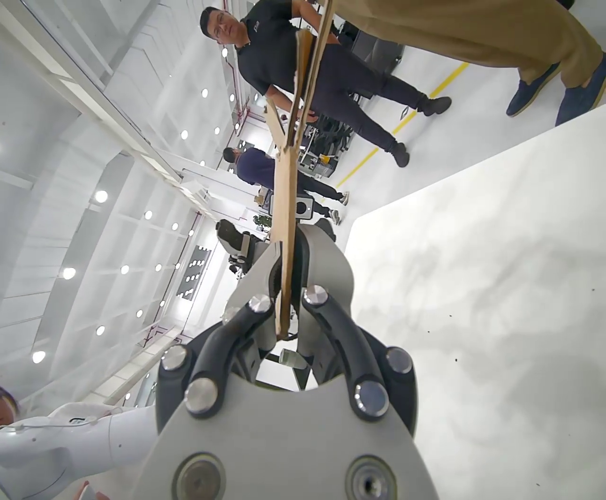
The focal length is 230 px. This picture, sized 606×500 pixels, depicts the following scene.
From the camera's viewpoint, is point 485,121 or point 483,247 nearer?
point 483,247

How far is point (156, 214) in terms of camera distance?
202.11 inches

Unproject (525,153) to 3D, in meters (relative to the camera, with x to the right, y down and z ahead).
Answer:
(0.267, -0.105, 0.240)

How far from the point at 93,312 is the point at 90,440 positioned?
17.416 feet

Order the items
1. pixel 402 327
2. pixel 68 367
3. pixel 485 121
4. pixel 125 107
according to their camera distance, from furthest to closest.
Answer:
pixel 68 367
pixel 125 107
pixel 485 121
pixel 402 327

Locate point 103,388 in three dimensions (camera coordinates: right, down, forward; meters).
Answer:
(-4.076, 3.073, 4.430)

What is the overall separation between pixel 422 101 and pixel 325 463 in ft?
6.768

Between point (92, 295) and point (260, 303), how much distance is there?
5565 mm

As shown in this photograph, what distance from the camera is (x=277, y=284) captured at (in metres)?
0.112

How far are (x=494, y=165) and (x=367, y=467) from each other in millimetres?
372

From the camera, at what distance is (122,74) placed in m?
3.027

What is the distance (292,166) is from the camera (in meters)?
0.113

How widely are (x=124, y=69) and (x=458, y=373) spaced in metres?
4.702

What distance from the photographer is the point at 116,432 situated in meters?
0.355

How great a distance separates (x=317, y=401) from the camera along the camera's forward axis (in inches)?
2.23

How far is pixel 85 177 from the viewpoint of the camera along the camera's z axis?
3.456 metres

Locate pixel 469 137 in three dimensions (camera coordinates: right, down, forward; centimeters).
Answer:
(94.3, -57.7, 116.5)

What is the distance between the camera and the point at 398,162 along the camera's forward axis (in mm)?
1798

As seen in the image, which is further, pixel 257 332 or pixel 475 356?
pixel 475 356

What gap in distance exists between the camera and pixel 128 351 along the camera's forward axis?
5.177 metres

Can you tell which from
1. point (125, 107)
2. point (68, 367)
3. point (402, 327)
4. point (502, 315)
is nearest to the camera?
point (502, 315)

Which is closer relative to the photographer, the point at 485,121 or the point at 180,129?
the point at 485,121

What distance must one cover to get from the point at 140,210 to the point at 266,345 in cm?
569.2
